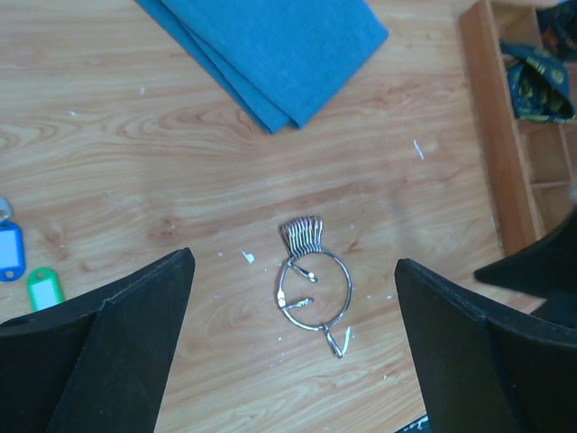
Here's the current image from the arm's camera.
Which is closer to where the photo was taken from, the surface at [231, 370] or the surface at [352, 22]?
The surface at [231, 370]

Which is closer to where the photo was taken from, the surface at [453, 254] or the surface at [28, 18]?
The surface at [28, 18]

Say the depth of the surface at [228, 234]. Report lengths in cm. Say it as you would aloud.
Thirty-five centimetres

how far away is the surface at [203, 23] from the camera in this shot
Report lengths in cm. Say it as you would aloud.
Thirty-five centimetres

Now find how far the surface at [203, 23] is from the surface at [352, 22]. Report lengths in cm. Say it as you would aloud.
Eighteen centimetres

